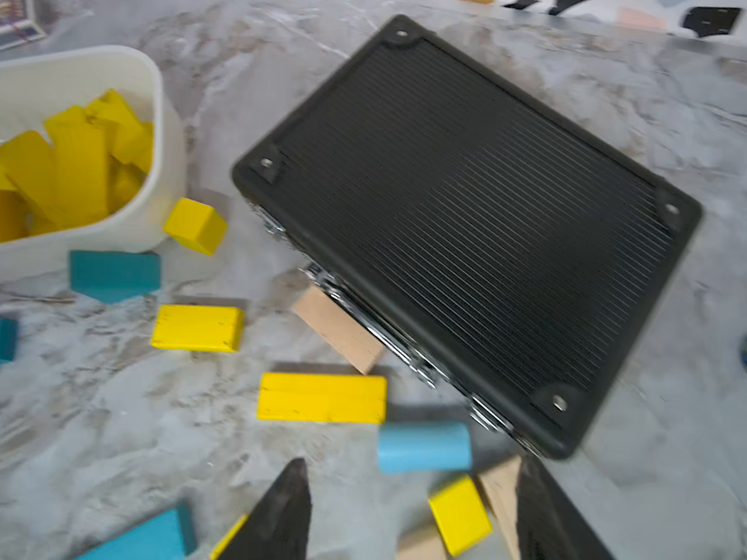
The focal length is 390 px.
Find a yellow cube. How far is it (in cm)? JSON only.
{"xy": [459, 514], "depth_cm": 24.3}
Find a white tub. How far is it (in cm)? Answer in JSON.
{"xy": [43, 64], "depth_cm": 32.1}
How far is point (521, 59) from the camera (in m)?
0.414
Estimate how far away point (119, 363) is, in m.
0.300
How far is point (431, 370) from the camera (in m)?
0.267
